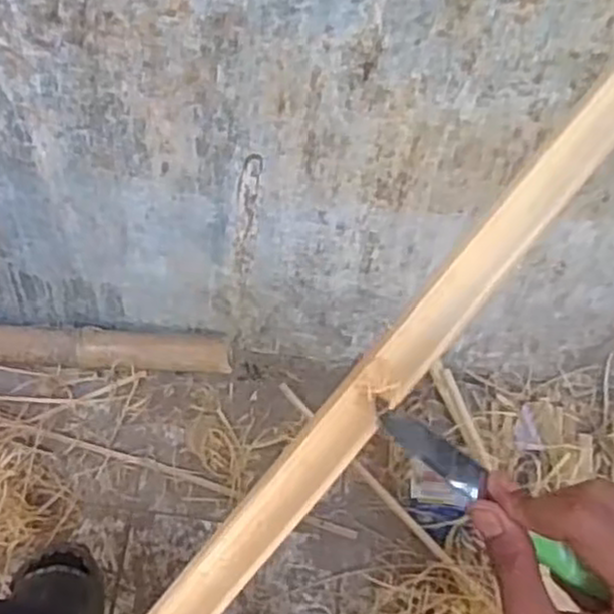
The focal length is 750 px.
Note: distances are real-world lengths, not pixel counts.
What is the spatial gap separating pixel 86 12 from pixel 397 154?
39.4cm

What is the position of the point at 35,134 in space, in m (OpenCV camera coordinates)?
(-0.350, -0.219, 0.940)

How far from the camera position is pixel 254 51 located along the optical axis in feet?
2.799

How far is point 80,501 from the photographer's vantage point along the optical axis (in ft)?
3.487

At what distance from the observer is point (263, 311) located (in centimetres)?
120.0

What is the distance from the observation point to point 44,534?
1.013 metres

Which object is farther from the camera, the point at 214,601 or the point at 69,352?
the point at 69,352

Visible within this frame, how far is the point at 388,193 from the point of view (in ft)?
3.280

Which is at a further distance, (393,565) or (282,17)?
(393,565)

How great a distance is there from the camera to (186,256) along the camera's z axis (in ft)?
3.612

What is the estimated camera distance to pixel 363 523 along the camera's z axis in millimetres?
1091

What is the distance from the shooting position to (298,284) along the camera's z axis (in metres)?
1.143

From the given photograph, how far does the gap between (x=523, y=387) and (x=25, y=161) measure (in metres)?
0.834

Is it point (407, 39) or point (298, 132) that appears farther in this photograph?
point (298, 132)

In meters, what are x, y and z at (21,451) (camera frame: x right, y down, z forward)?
(-0.426, 0.215, 1.046)

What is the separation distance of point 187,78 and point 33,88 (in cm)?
19.3

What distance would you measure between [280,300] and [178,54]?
17.13 inches

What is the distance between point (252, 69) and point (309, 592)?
688 mm

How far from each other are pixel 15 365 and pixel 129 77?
56.3 centimetres

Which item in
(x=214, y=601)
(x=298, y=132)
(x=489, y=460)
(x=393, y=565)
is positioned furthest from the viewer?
(x=489, y=460)

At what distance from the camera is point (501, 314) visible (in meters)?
1.181

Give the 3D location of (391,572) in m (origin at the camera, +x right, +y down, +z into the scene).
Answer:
(0.113, 0.369, 1.027)

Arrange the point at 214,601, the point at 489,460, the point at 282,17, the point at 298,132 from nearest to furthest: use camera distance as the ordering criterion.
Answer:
1. the point at 214,601
2. the point at 282,17
3. the point at 298,132
4. the point at 489,460
